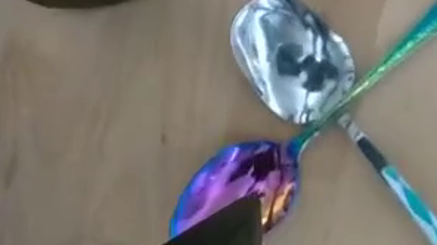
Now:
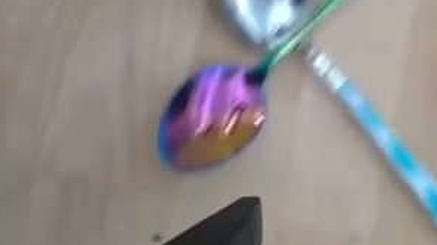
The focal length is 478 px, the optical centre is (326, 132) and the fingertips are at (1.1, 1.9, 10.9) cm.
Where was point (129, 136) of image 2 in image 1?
[162, 209]
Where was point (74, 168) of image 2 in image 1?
[115, 237]
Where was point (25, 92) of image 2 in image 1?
[73, 162]
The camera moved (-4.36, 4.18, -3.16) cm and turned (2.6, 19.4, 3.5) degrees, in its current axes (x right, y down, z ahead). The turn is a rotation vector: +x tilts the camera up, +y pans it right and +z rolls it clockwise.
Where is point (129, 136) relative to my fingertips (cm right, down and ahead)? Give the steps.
In image 1: (162, 209)
Lens distortion: small
With the camera's turn undone = (162, 209) rotated by (-2.6, -19.4, -3.5) degrees = (-47, 268)
Shift in x = -47 - 129 = -176 px
Pixels from centre = -47 - 326 = -373 px
Depth = (focal length * move right - pixels from centre * move ahead) / shift = (478 * (-4.36) - (-373) * (-3.16)) / (-176) = (-2084.08 - 1178.68) / (-176) = -3262.76 / (-176) = 18.5 cm
Right of the camera = (x - centre x) * depth / focal length = (129 - 326) * 18.5 / 478 = -7.6 cm
Down from the camera = (y - centre y) * depth / focal length = (136 - 132) * 18.5 / 478 = 0.2 cm
Offset = (right, down, depth) - fingertips = (-7.6, 0.2, 18.5) - (1.1, 1.9, 10.9) = (-8.7, -1.7, 7.6) cm
Would the fingertips close on that exact spot? no
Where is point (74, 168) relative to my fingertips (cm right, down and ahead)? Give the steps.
In image 1: (115, 237)
Lens distortion: small
With the camera's turn undone = (115, 237) rotated by (-2.6, -19.4, -3.5) degrees = (-118, 312)
Shift in x = -118 - 74 = -192 px
Pixels from centre = -118 - 326 = -444 px
Depth = (focal length * move right - pixels from centre * move ahead) / shift = (478 * (-4.36) - (-444) * (-3.16)) / (-192) = (-2084.08 - 1403.04) / (-192) = -3487.12 / (-192) = 18.2 cm
Right of the camera = (x - centre x) * depth / focal length = (74 - 326) * 18.2 / 478 = -9.6 cm
Down from the camera = (y - centre y) * depth / focal length = (168 - 132) * 18.2 / 478 = 1.4 cm
Offset = (right, down, depth) - fingertips = (-9.6, 1.4, 18.2) - (1.1, 1.9, 10.9) = (-10.7, -0.5, 7.3) cm
Would the fingertips close on that exact spot? no
